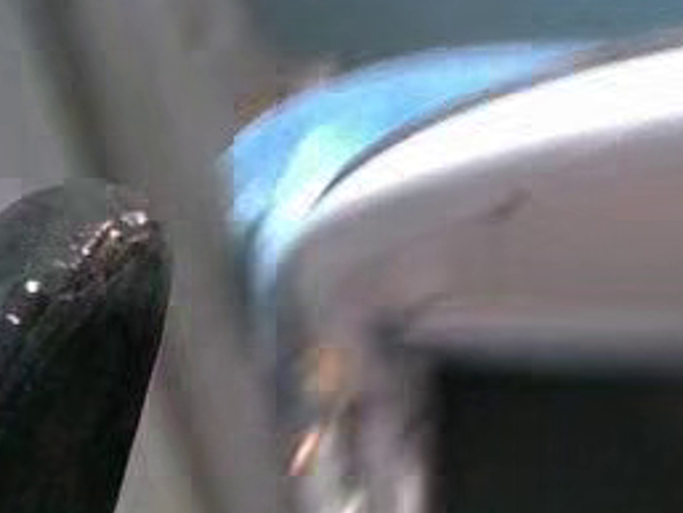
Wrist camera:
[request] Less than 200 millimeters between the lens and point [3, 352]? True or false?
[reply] true
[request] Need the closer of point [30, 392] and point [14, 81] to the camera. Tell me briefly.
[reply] Closer: point [30, 392]
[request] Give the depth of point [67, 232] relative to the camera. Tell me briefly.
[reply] Looks like 84 millimeters.
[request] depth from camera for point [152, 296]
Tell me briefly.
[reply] Around 95 millimeters.
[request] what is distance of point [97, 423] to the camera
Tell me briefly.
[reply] Maybe 84 millimeters.
